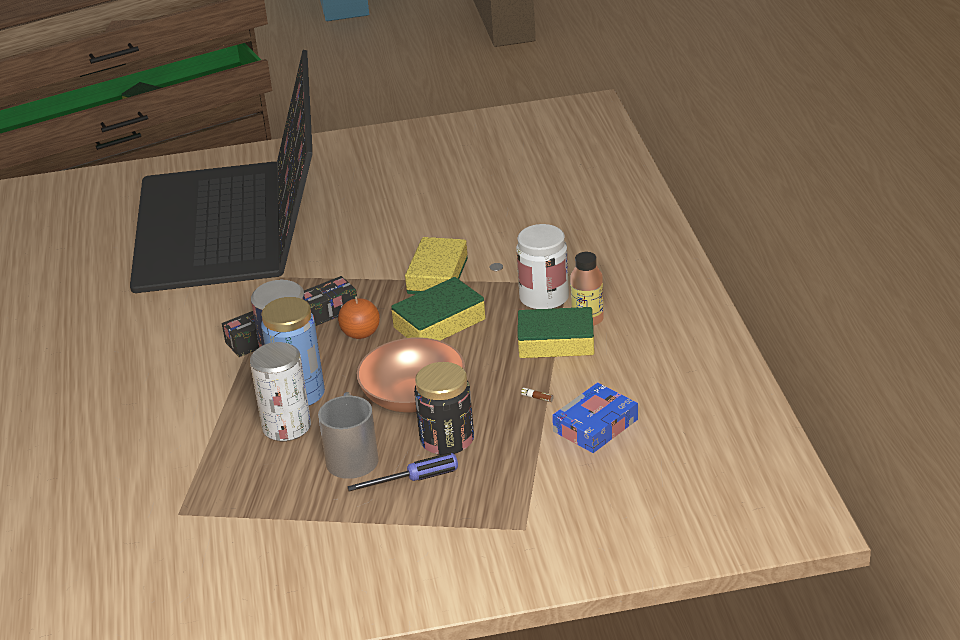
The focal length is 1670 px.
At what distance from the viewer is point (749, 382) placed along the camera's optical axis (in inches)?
88.99

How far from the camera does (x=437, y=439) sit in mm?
2156

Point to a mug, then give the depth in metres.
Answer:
(348, 436), 2.112 metres

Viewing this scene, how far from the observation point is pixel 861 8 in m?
4.552

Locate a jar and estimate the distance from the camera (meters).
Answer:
(542,267), 2.382 meters

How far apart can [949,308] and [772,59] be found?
1.171 meters

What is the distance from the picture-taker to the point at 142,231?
266.6 centimetres

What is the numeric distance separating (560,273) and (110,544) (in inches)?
29.34

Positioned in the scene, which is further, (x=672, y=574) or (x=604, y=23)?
(x=604, y=23)

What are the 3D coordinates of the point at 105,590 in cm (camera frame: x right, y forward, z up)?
(-45.2, 201.3, -32.7)

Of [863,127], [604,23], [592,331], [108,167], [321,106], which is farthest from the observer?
[604,23]

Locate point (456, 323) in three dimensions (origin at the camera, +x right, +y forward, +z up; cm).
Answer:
(-3.4, 238.9, -0.5)

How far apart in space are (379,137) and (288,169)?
30.0 cm

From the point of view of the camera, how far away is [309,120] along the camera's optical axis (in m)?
2.516

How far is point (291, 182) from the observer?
256.4cm

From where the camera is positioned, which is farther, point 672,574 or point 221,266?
point 221,266

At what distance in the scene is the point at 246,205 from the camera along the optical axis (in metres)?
2.709

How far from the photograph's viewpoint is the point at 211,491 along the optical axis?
7.053 ft

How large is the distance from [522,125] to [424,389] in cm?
89.3
